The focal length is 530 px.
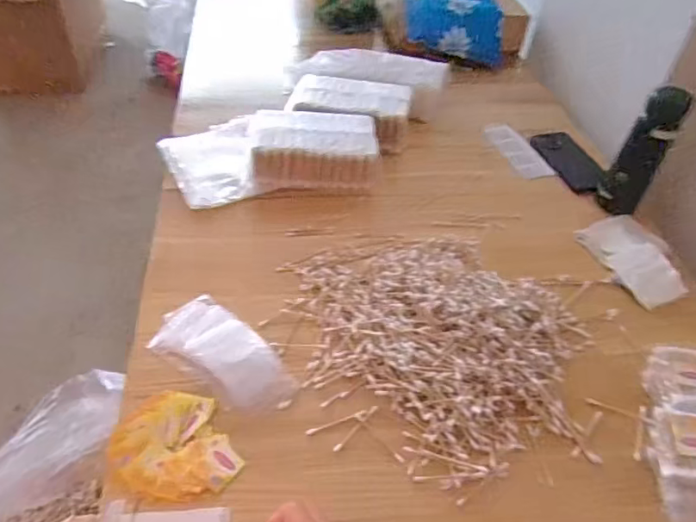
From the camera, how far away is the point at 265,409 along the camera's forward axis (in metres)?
0.57

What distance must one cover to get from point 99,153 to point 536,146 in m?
1.62

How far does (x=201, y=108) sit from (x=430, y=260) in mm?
555

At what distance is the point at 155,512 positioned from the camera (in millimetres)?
493

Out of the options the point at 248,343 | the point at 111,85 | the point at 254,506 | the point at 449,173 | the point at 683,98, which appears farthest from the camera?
the point at 111,85

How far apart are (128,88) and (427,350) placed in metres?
1.77

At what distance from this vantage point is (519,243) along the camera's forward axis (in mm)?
750

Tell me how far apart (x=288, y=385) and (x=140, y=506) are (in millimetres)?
187

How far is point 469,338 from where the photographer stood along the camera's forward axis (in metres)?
0.61

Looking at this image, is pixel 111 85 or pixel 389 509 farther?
pixel 111 85

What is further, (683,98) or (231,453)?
(683,98)

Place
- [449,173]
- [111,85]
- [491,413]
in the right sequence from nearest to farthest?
[491,413], [449,173], [111,85]

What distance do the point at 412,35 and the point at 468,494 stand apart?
0.86 metres

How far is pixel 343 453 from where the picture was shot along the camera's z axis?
1.777 ft

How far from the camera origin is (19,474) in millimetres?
818

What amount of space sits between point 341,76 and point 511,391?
24.44 inches

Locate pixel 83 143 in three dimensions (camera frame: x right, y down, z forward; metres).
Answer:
(-0.973, -0.433, 1.892)

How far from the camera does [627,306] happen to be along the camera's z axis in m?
0.67

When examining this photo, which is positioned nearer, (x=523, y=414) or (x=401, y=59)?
(x=523, y=414)

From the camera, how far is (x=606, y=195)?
0.79m

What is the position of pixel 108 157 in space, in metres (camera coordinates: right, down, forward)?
(-0.897, -0.388, 1.925)

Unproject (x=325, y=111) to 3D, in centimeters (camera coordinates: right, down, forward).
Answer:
(-3.7, -24.2, 85.3)

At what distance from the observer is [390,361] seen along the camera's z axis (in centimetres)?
59.4
